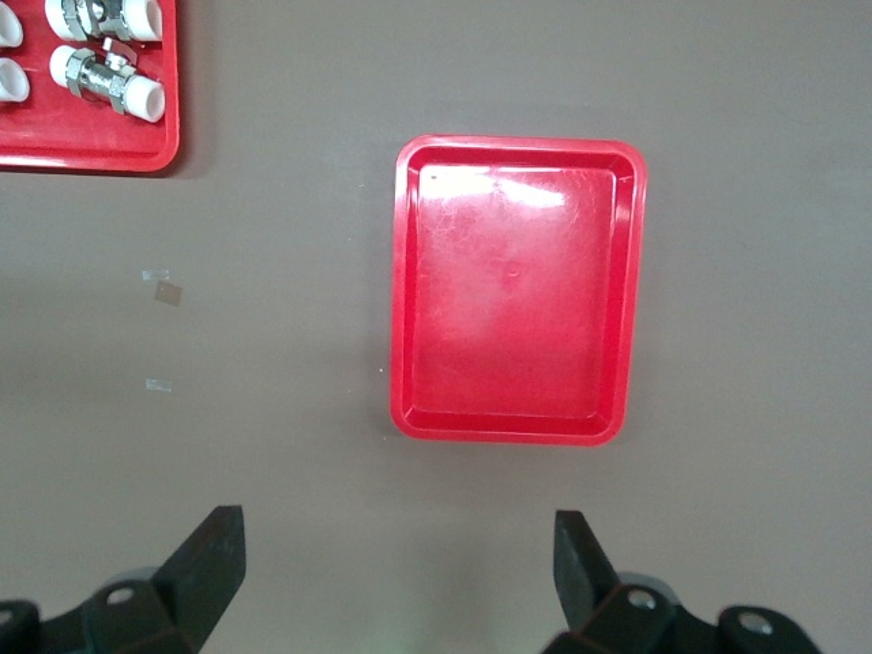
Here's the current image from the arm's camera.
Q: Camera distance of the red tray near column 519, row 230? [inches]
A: about 23.2 inches
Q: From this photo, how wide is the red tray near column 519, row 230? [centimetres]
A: about 25.8 centimetres
